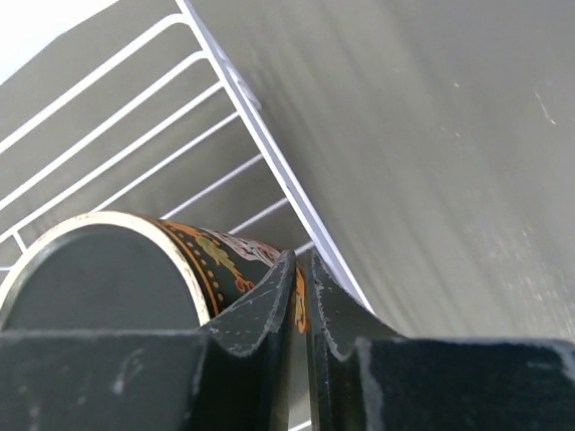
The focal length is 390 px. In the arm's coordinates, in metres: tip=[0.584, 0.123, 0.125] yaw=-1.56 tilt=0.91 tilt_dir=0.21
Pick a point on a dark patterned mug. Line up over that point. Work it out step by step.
Dark patterned mug: pixel (114, 270)
Where the gripper would land: (340, 238)
Error right in the image ≈ -0.058 m
Error up in the image ≈ -0.003 m
Image right, in the arm's axes = (cos(yaw), sin(yaw)) = (cos(-1.56), sin(-1.56)) = (0.011, -1.000)
Image up, in the arm's axes = (-sin(yaw), cos(yaw)) = (1.000, 0.011)
Move = error right × image right + error up × image up = -0.058 × (0.011, -1.000) + (-0.003) × (1.000, 0.011) = (-0.004, 0.058) m
Goal = tip + move = (0.584, 0.123) + (-0.004, 0.058) = (0.580, 0.181) m
Distance to move = √((-0.004)² + 0.058²) = 0.058 m
Lined up already (within 0.02 m)? 0.058 ≥ 0.02, so no
